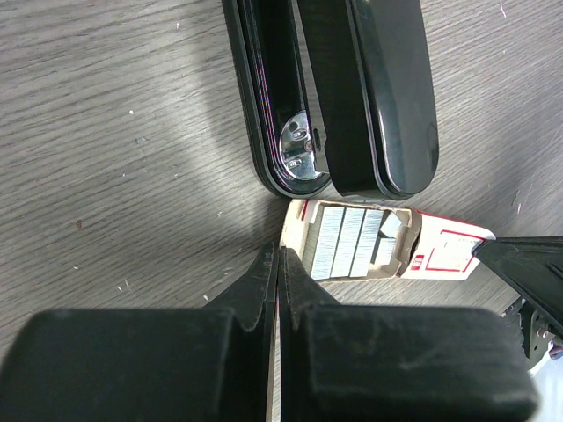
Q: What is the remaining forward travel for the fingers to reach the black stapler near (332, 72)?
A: 8 mm
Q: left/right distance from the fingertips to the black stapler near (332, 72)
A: 16 mm right
